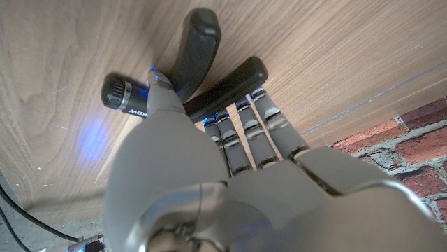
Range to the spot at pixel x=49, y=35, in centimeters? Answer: 8.0 cm
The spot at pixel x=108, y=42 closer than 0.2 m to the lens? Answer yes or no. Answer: yes
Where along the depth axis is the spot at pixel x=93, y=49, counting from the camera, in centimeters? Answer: 9.1 cm
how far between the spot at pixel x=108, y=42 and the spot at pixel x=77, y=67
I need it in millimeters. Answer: 28 mm
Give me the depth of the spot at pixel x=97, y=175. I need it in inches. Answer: 8.8 in
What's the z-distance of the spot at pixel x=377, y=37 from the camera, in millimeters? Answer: 131 mm
